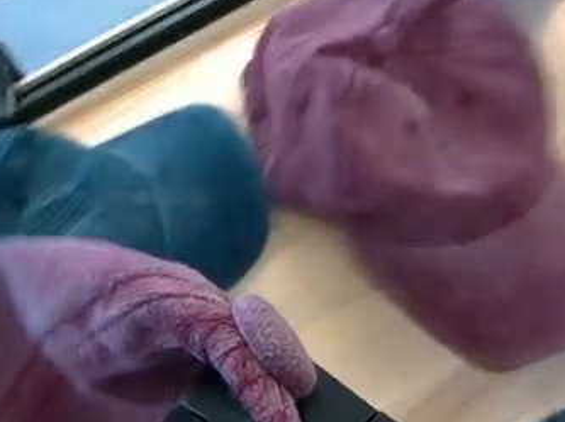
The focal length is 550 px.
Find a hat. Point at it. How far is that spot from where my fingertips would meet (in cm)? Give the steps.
Where the fingertips would meet: at (272, 370), depth: about 11.0 cm
Hat: at (399, 114), depth: about 30.3 cm
Forward = object depth - fingertip depth = 30.3 - 11.0 = 19.3 cm
Right of the fingertips: about 8.9 cm
Down from the fingertips: about -10.8 cm
Distance = sqrt(forward^2 + right^2 + down^2) = sqrt(19.3^2 + 8.9^2 + (-10.8)^2) = 23.8 cm
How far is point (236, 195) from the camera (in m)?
0.36
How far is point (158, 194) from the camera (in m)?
0.35
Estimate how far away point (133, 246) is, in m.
0.33
